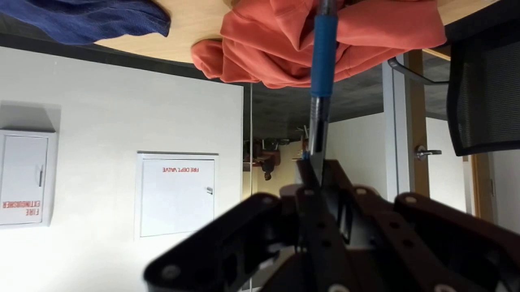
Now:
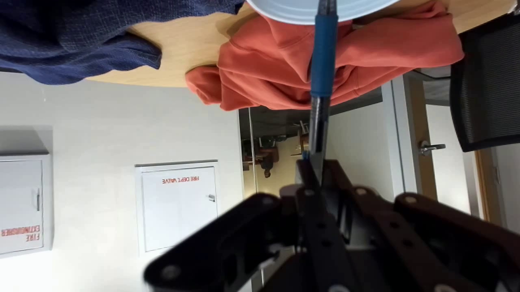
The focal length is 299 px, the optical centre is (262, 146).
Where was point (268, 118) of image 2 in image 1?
[272, 119]
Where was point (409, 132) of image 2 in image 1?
[406, 136]
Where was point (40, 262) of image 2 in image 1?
[37, 237]
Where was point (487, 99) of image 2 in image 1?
[482, 105]
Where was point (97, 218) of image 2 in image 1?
[96, 199]
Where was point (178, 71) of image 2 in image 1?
[185, 43]
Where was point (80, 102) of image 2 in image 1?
[90, 85]
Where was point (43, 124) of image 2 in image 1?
[52, 103]
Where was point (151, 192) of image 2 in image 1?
[151, 179]
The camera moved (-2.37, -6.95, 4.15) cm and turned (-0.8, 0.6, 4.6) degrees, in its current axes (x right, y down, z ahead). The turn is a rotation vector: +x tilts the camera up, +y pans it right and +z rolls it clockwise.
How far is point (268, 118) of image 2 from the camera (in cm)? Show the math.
In image 1: (272, 119)
Lens distortion: small
Without the rotation = (272, 119) rotated by (0.8, -0.6, -4.6) degrees = (267, 114)
Parallax in y = 114 − 118 = -4 px, too small to triangulate
Estimated depth ≈ 459.7 cm
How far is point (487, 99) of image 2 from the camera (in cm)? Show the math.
In image 1: (482, 105)
Lens distortion: small
Without the rotation = (482, 105) rotated by (0.8, -0.6, -4.6) degrees = (474, 84)
Parallax in y = 84 − 99 = -15 px
Pixels from centre = 84 − 146 = -62 px
Depth = (focal length × move down − pixels from centre × move ahead) ÷ parallax = (299 × (-6.95) − (-62) × 4.15) ÷ (-15) = (-2078.05 − (-257.3)) ÷ (-15) = -1820.75 ÷ (-15) = 121.4 cm
